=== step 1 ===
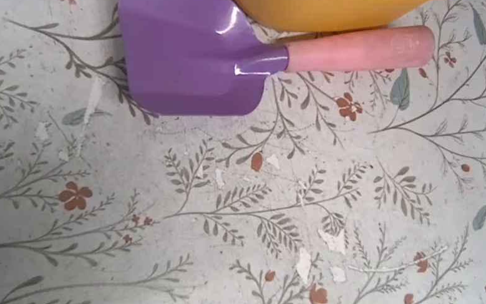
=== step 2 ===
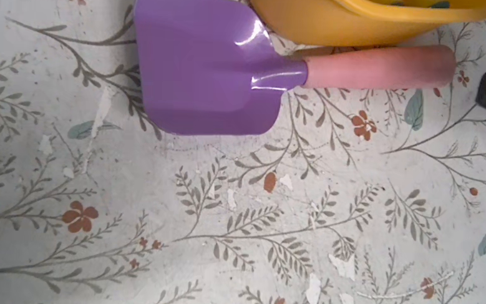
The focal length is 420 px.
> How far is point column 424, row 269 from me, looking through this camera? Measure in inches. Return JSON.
{"answer_in": 10.8}
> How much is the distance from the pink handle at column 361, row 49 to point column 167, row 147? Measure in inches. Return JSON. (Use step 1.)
{"answer_in": 5.2}
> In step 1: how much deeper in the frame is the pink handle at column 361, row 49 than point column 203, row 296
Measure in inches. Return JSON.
{"answer_in": 2.0}
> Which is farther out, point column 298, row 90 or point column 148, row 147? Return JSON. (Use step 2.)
{"answer": "point column 298, row 90"}
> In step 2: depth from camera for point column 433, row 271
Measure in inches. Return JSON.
{"answer_in": 10.9}
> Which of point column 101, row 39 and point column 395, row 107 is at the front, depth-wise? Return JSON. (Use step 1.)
{"answer": "point column 101, row 39"}
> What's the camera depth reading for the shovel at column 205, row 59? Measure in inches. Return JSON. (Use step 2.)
{"answer_in": 8.7}
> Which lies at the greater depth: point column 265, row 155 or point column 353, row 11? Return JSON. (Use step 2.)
{"answer": "point column 265, row 155"}
